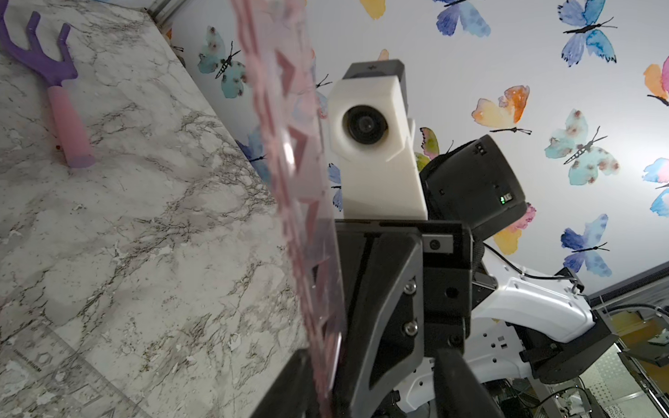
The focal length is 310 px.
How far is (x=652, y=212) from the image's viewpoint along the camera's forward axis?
1.879ft

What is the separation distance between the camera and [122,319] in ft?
1.281

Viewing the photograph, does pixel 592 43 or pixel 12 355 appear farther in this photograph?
pixel 592 43

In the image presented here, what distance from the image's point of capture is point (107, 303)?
1.265 ft

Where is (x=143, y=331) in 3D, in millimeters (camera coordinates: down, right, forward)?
(131, -218, 402)

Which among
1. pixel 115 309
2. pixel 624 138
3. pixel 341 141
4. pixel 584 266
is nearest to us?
pixel 341 141

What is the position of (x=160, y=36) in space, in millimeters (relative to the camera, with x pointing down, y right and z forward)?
(-334, -353, 671)

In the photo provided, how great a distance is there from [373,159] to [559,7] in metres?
0.657

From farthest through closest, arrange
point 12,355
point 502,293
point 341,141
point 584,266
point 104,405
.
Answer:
1. point 584,266
2. point 104,405
3. point 12,355
4. point 502,293
5. point 341,141

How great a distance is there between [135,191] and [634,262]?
0.958 meters

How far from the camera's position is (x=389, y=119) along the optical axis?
0.389 ft

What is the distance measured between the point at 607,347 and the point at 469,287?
327mm

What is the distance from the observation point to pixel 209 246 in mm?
534

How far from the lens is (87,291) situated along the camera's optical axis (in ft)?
1.236

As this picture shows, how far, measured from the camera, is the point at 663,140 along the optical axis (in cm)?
52.6

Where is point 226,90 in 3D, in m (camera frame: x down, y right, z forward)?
(-0.263, -0.248, 0.755)

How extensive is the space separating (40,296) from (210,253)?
0.203m

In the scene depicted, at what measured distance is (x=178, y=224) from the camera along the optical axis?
0.505 metres

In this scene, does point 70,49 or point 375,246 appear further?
point 70,49

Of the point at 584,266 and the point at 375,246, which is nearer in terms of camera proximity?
the point at 375,246

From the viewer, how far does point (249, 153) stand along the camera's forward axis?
79.2cm

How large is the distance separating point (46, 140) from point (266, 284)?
13.81 inches

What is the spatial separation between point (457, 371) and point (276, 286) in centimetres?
56.0
